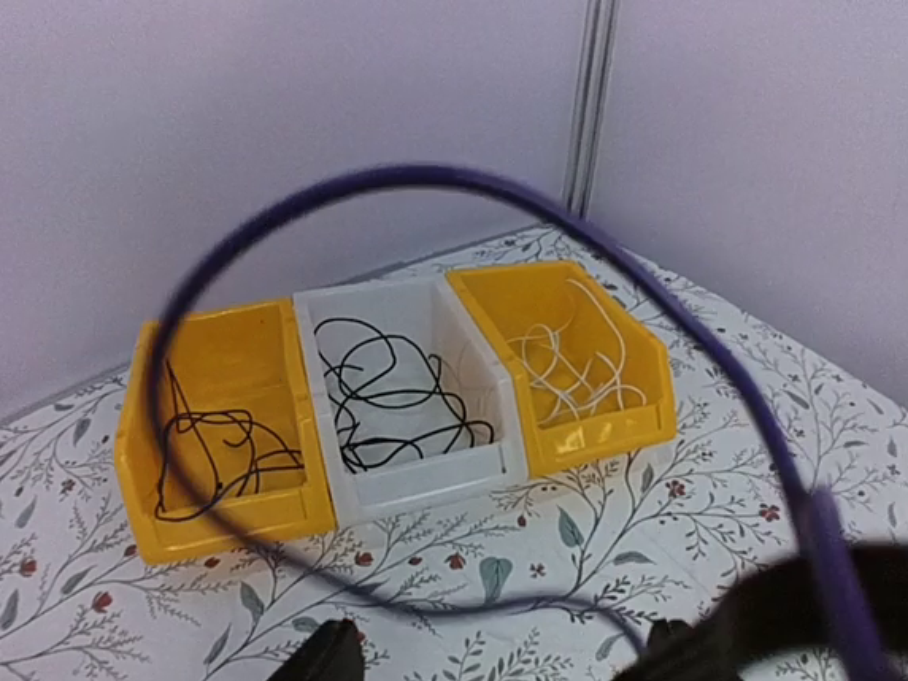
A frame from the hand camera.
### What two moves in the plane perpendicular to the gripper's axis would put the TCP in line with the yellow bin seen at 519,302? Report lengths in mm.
Aligning the claw with the yellow bin seen at 519,302 in gripper coordinates takes 12 millimeters to the right and 52 millimeters down.

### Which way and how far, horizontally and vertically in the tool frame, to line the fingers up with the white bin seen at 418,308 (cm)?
Aligning the claw with the white bin seen at 418,308 in the gripper's own frame takes 7 centimeters to the left and 5 centimeters down.

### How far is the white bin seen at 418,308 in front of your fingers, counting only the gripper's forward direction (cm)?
Something like 33 centimeters.

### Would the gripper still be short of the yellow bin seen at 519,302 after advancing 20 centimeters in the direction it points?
Yes.

